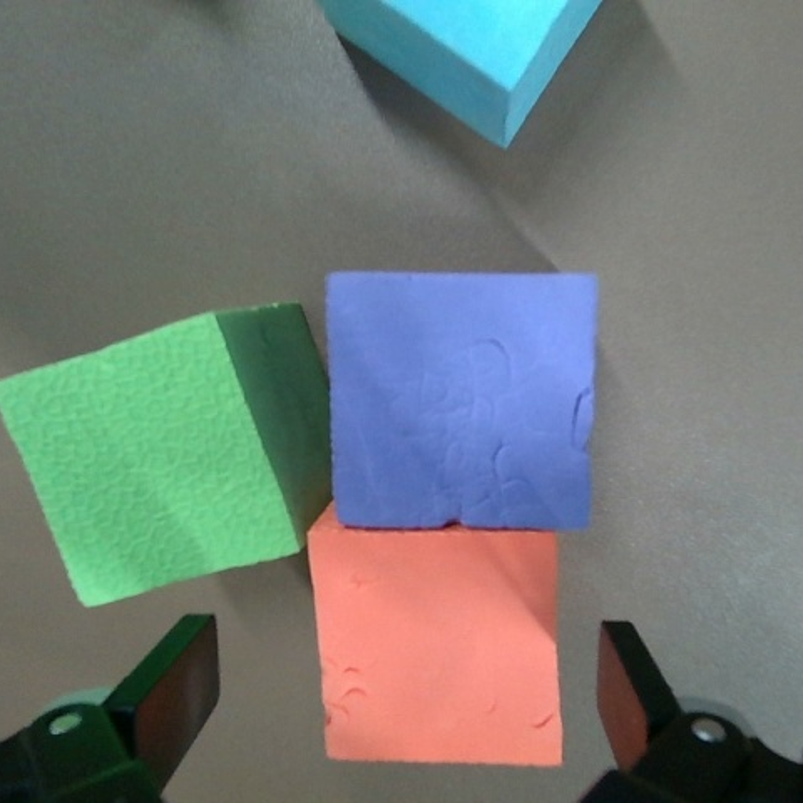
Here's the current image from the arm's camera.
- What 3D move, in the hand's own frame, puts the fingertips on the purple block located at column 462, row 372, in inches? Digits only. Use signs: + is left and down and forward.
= [-0.5, -2.8, -0.7]
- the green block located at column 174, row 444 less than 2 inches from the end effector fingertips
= Nope.
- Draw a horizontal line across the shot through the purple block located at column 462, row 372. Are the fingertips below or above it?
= Below.
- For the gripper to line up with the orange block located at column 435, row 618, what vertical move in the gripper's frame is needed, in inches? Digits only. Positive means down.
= -0.6
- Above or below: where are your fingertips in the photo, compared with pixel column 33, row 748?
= Above.
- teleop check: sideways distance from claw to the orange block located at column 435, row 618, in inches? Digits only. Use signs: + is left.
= -0.3
